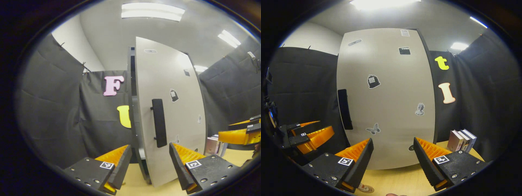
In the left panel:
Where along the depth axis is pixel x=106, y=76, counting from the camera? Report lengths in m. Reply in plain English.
It's about 1.244 m away.
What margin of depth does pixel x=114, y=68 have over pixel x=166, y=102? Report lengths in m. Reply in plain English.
Close to 2.753 m.
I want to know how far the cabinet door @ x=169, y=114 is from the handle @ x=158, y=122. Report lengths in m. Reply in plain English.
Best guess: 0.056 m.
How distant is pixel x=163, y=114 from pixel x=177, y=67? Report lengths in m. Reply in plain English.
Straight line: 0.246 m.
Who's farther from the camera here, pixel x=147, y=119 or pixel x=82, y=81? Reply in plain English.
Pixel x=82, y=81 is deeper.
